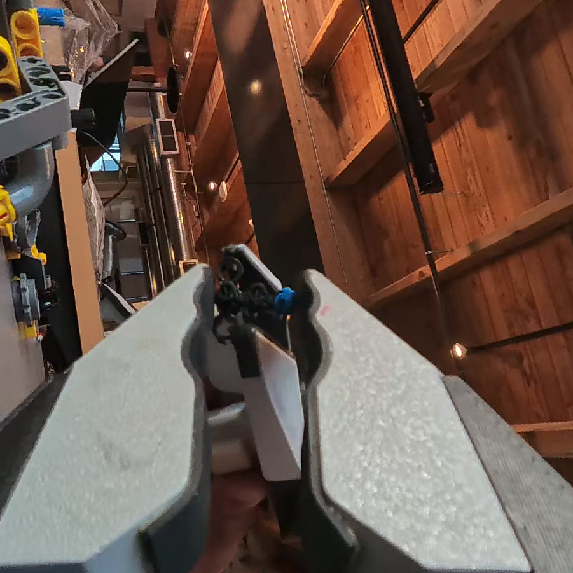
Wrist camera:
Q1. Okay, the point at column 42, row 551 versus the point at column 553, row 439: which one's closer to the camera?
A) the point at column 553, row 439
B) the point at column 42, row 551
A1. B

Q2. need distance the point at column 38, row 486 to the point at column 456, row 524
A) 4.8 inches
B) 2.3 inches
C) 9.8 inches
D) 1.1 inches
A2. B

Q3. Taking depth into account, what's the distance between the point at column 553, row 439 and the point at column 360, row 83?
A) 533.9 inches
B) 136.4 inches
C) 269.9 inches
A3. B

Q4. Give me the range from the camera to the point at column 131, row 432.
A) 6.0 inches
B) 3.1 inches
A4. B

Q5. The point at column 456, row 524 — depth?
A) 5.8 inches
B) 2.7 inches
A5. B

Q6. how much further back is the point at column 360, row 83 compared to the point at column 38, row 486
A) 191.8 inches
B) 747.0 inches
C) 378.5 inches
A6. A

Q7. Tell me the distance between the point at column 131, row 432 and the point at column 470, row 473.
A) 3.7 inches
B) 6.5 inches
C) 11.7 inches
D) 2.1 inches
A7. D

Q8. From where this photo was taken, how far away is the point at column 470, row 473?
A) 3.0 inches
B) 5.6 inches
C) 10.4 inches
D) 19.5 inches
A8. A

